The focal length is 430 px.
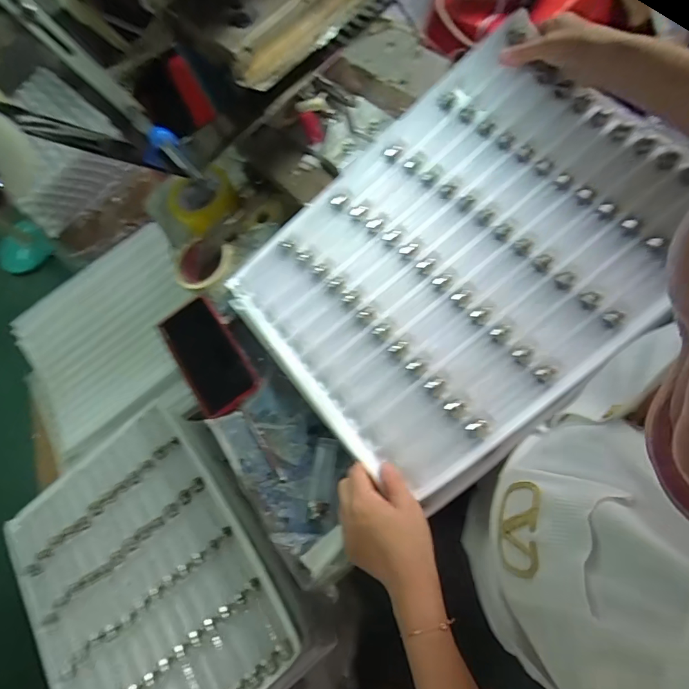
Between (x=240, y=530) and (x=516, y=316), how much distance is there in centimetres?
48.5

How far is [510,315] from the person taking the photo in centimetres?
44.8

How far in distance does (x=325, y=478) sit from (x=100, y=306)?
30.26 inches

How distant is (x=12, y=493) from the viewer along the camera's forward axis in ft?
4.21

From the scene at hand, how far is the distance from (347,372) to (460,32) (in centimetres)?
84.2

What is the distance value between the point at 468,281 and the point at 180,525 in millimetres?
548

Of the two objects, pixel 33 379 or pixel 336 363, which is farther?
pixel 33 379

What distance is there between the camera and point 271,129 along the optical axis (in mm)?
549

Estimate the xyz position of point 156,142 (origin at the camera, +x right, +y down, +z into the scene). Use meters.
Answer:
(-0.207, -0.222, 0.476)

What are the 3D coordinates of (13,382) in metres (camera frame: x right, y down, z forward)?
(-1.010, 0.117, 1.289)

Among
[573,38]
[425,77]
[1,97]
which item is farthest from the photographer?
[425,77]

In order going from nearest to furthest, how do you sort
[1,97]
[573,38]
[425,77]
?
[1,97], [573,38], [425,77]

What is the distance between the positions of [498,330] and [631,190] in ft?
0.67

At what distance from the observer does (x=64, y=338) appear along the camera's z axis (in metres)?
0.97

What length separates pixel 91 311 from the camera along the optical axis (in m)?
0.97

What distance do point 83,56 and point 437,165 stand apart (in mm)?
402

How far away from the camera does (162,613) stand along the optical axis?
0.61 metres

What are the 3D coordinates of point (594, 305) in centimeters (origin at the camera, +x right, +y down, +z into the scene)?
(24.4, -3.8, 43.4)

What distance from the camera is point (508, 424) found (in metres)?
0.41

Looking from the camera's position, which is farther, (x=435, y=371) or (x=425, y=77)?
(x=425, y=77)

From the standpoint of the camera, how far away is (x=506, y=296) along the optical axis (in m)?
0.46

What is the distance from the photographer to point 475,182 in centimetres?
50.4

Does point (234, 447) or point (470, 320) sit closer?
point (470, 320)
